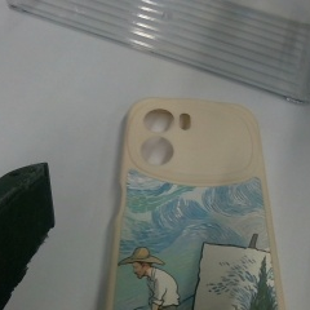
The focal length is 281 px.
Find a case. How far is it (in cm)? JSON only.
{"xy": [194, 213], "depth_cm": 14.3}
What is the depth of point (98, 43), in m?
0.217
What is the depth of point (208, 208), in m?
0.145
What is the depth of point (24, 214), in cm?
7.1
